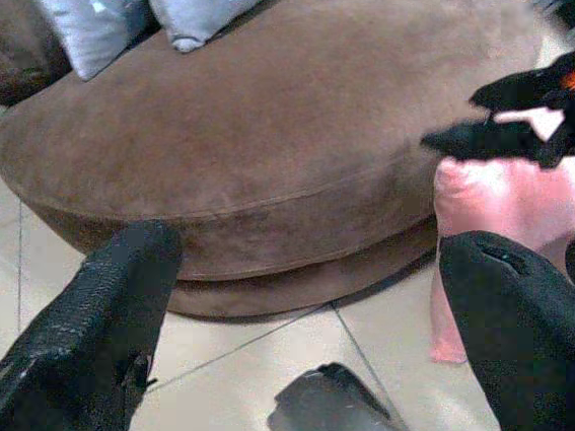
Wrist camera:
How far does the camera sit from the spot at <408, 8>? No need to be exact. 52 centimetres
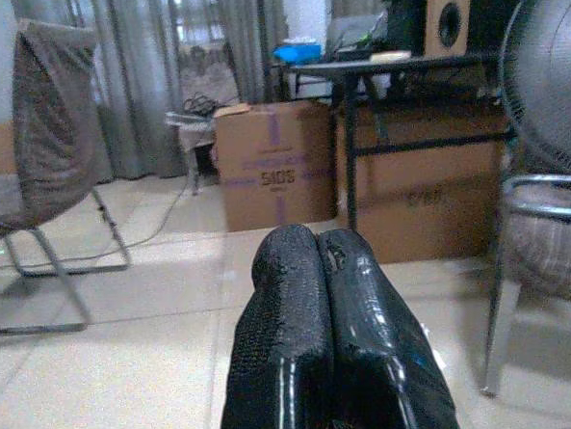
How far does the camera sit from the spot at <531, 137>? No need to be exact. 80 centimetres
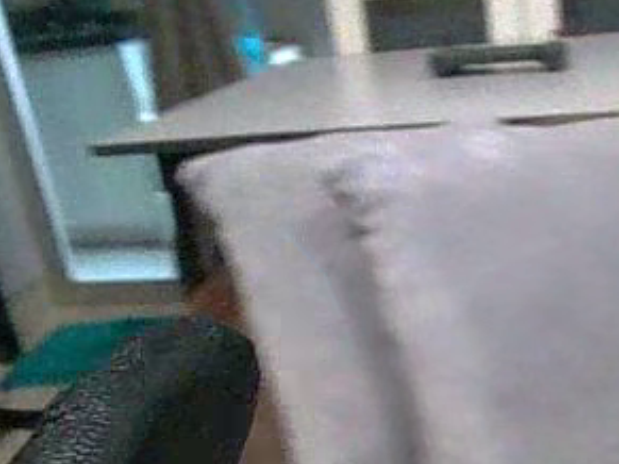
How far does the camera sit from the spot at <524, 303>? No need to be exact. 54 centimetres
